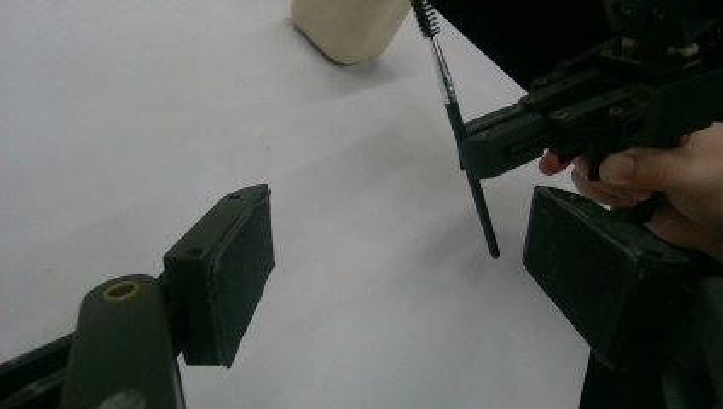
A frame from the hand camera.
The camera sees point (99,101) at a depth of 8 inches.
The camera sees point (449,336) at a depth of 9 inches.
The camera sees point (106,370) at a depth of 2 inches.
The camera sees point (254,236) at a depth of 4 inches.
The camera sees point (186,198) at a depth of 8 inches.
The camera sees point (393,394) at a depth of 8 inches.
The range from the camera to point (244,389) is 6 inches.
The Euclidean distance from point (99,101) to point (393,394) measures 9 inches.
